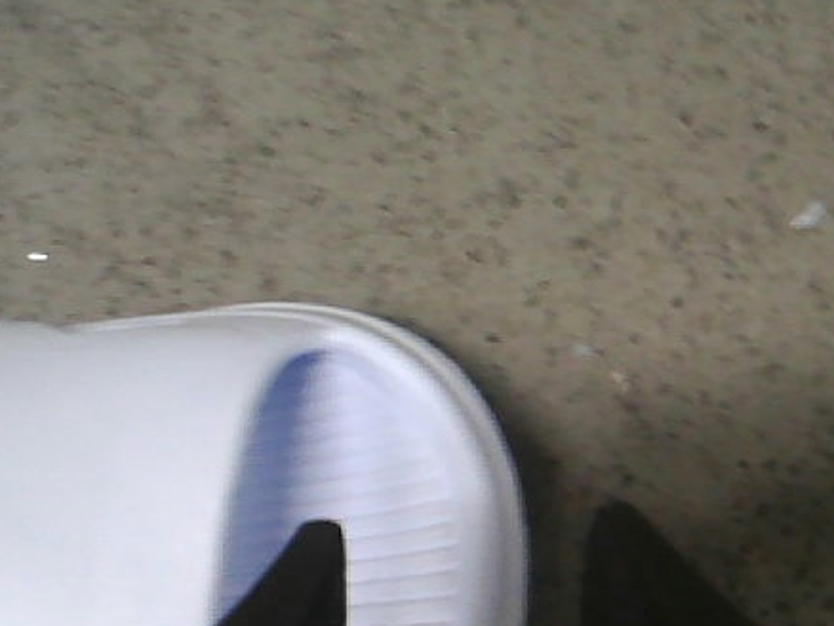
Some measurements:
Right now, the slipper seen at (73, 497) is 82 mm from the gripper tips.
